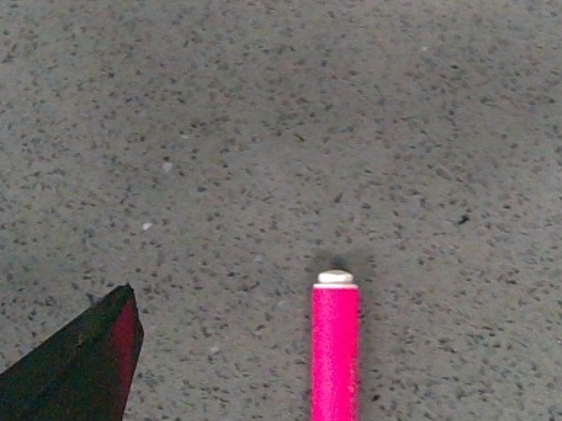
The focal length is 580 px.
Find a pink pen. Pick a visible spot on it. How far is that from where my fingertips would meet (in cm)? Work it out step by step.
Where the fingertips would meet: at (364, 306), depth ~ 10.0 cm
Pink pen: at (334, 394), depth ~ 19.1 cm
Forward = object depth - fingertip depth = 19.1 - 10.0 = 9.1 cm
Right of the fingertips ~ -0.3 cm
Down from the fingertips ~ 4.9 cm
Total distance = sqrt(forward**2 + right**2 + down**2) = sqrt(9.1**2 + (-0.3)**2 + 4.9**2) = 10.3 cm
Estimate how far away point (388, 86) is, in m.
0.23
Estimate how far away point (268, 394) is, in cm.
20.2
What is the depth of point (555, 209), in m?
0.21
